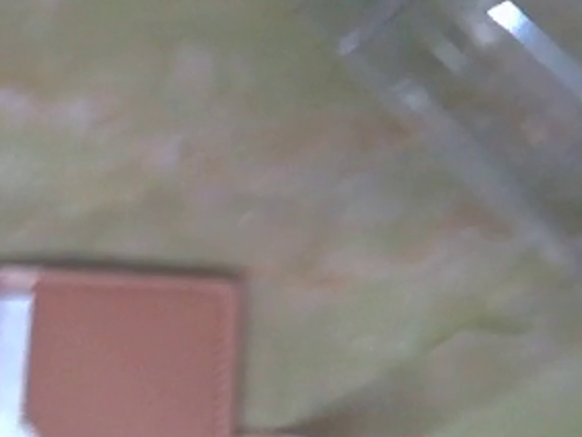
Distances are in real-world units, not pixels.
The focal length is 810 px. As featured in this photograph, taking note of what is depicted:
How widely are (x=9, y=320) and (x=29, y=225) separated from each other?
28mm

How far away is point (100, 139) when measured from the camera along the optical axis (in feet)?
0.778

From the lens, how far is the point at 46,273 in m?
0.235

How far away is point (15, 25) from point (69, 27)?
18 mm

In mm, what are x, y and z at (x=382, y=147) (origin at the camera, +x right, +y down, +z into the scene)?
(26, -21, 233)

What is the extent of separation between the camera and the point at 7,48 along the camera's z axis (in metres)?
0.240

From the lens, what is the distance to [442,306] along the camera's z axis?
230mm

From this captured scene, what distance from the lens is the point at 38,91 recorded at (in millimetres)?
239

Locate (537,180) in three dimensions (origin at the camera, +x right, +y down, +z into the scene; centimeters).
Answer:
(6.9, -1.1, 23.0)

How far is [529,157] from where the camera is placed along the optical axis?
0.755ft

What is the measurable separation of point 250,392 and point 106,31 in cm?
11.5

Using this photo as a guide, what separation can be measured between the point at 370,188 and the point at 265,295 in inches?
1.68

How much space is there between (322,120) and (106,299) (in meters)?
0.081

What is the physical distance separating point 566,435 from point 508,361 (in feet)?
0.078

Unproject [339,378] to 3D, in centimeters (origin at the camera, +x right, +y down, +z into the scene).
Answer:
(1.3, 4.3, 23.0)

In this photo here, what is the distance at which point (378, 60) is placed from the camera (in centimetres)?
23.4

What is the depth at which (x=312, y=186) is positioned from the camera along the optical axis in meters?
0.233

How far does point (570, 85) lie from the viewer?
23.1 cm
